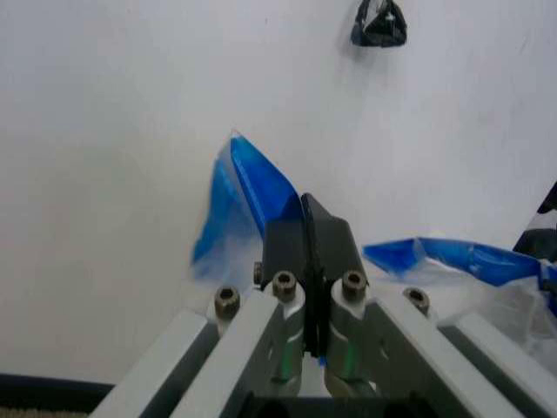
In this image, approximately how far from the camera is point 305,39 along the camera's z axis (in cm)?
36.7

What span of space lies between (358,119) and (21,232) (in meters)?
0.48

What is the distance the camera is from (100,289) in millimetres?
421

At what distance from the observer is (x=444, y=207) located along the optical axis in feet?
1.73

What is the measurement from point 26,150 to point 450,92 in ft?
1.95

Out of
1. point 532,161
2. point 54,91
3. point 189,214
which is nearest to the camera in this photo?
point 54,91

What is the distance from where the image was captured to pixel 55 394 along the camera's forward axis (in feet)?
1.50

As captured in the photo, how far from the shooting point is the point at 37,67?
312 mm

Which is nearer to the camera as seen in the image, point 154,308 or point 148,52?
point 148,52

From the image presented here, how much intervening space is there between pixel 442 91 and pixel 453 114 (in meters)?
0.04

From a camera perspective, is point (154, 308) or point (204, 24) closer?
point (204, 24)

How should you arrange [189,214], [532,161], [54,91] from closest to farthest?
[54,91] → [189,214] → [532,161]

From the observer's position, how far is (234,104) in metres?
0.37

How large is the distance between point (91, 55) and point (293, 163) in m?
0.27

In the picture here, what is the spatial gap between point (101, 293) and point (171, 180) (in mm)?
175

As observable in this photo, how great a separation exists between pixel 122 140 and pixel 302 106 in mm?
240

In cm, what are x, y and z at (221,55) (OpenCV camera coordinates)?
(-7.0, -14.6, 35.0)

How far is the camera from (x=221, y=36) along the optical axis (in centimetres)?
34.3

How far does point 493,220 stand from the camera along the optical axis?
572 mm

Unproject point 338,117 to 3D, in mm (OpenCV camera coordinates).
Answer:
(90, -104, 415)

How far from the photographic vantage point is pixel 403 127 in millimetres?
447

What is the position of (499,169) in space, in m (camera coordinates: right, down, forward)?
(0.417, -0.059, 0.528)

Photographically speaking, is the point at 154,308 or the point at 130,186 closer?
the point at 130,186
